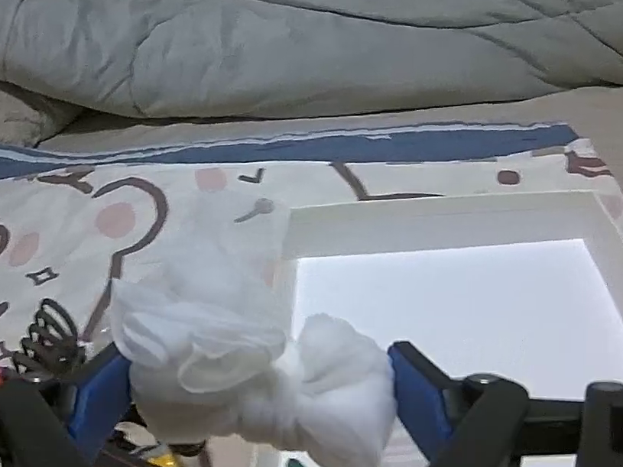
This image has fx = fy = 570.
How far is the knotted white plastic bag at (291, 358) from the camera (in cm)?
12.8
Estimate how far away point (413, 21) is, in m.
0.700
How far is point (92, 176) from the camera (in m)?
0.610
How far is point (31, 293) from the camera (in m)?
0.498
